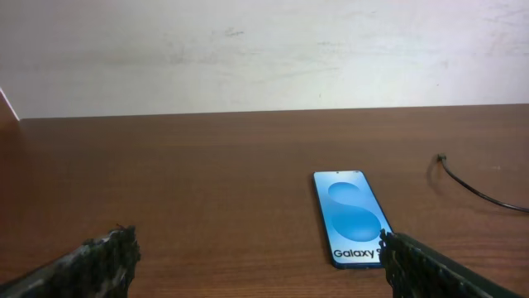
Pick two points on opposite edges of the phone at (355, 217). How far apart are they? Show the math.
True size ≈ 7.6 cm
Endpoints: (324, 225), (383, 211)
Size in the image = √((383 - 324)² + (225 - 211)²) = 61 px
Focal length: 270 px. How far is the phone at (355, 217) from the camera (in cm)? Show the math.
Depth = focal length × true size / size in the image = 270 × 7.6 / 61 = 33.6 cm
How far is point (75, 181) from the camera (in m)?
0.415
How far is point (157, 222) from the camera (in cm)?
33.8
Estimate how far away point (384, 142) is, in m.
0.491
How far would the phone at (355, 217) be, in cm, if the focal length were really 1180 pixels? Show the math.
Depth = focal length × true size / size in the image = 1180 × 7.6 / 61 = 147.0 cm
